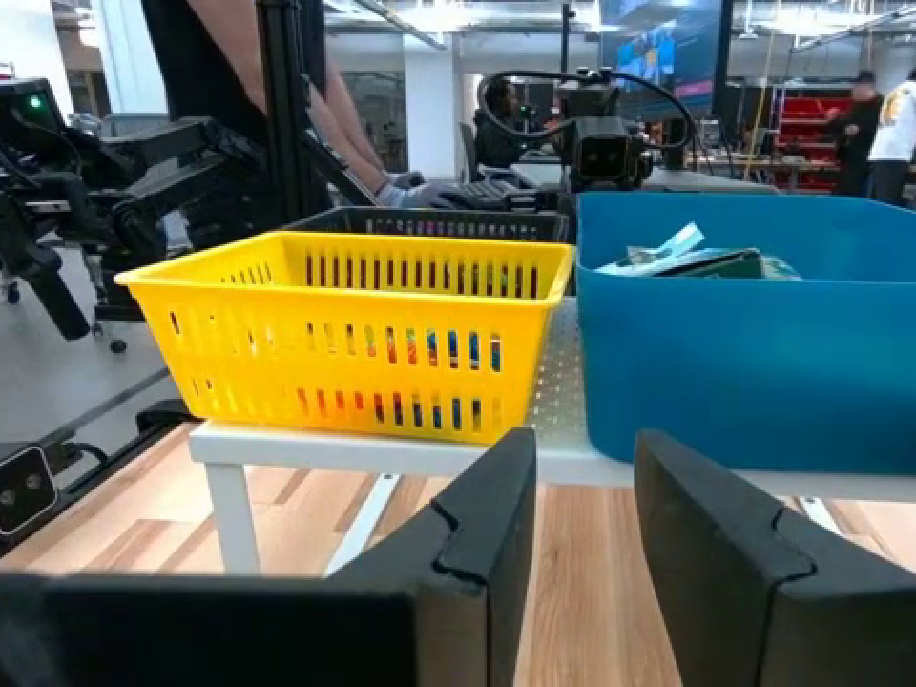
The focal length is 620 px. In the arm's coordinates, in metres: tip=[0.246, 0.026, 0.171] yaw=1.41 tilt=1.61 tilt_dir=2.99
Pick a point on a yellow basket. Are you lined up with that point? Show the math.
Yellow basket: at (355, 333)
Spot straight below the gripper: below the image
Gap right in the image ≈ -0.069 m
Gap up in the image ≈ 0.102 m
Image right, in the arm's axes = (cos(yaw), sin(yaw)) = (cos(1.41), sin(1.41)) = (0.160, 0.987)
Image up, in the arm's axes = (-sin(yaw), cos(yaw)) = (-0.987, 0.160)
Move = gap right * image right + gap up * image up = -0.069 * (0.160, 0.987) + 0.102 * (-0.987, 0.160) = (-0.112, -0.052) m
Goal = tip + move = (0.246, 0.026) + (-0.112, -0.052) = (0.134, -0.026) m
Distance to move = sqrt((-0.112)^2 + (-0.052)^2) = 0.123 m
Lined up (within 0.02 m)? 0.123 >= 0.02, so no
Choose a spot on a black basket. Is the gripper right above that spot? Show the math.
Black basket: at (350, 220)
Spot straight below the gripper: below the image
Gap right in the image ≈ -0.137 m
Gap up in the image ≈ 0.343 m
Image right, in the arm's axes = (cos(yaw), sin(yaw)) = (cos(1.41), sin(1.41)) = (0.160, 0.987)
Image up, in the arm's axes = (-sin(yaw), cos(yaw)) = (-0.987, 0.160)
Move = gap right * image right + gap up * image up = -0.137 * (0.160, 0.987) + 0.343 * (-0.987, 0.160) = (-0.360, -0.080) m
Goal = tip + move = (0.246, 0.026) + (-0.360, -0.080) = (-0.114, -0.054) m
Distance to move = sqrt((-0.360)^2 + (-0.080)^2) = 0.369 m
Lined up (within 0.02 m)? 0.369 >= 0.02, so no
